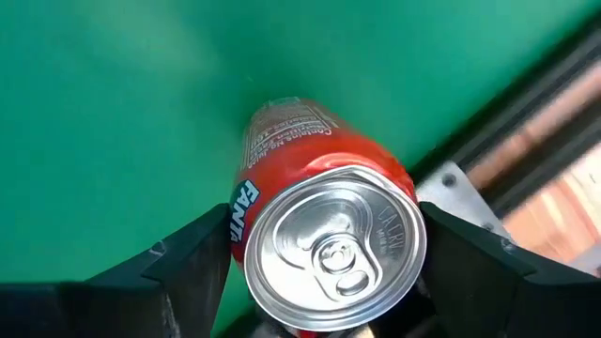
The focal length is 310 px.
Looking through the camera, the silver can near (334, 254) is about 10 centimeters away.
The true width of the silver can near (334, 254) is 6 centimeters.
